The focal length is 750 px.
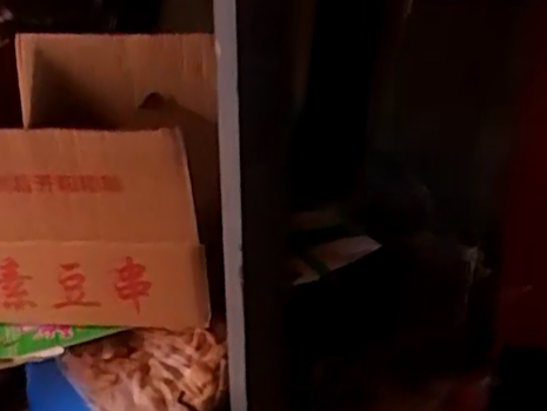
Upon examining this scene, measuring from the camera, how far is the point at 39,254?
2.409 ft

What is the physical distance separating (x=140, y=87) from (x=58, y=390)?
376 mm

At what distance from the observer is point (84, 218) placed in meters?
0.707

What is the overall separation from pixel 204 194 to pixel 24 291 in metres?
0.207

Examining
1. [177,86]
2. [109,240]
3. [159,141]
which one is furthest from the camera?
[177,86]

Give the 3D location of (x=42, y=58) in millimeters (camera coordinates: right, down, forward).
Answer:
(-292, -186, 939)

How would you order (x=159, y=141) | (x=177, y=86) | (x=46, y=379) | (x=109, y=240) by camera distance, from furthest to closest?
(x=177, y=86), (x=46, y=379), (x=109, y=240), (x=159, y=141)

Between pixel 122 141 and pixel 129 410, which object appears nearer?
pixel 122 141

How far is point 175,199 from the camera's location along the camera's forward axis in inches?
26.51

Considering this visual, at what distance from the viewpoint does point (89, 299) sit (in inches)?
29.74

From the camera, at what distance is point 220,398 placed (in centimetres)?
77.6

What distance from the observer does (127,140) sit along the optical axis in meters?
0.643

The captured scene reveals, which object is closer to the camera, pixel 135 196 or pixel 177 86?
pixel 135 196

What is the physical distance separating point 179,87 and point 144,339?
12.43 inches

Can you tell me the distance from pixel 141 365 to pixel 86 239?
6.33 inches

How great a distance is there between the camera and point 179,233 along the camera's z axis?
69.6cm

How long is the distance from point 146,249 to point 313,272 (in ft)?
0.729

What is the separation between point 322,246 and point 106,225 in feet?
0.984

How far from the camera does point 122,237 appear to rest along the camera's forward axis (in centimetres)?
71.0

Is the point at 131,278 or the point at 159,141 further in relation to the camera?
the point at 131,278

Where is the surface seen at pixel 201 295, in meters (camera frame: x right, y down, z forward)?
(-0.071, 0.088, 0.740)

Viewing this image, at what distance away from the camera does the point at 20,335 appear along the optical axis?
0.777 metres

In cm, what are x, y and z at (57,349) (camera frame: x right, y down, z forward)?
(-21.4, 14.2, 73.8)
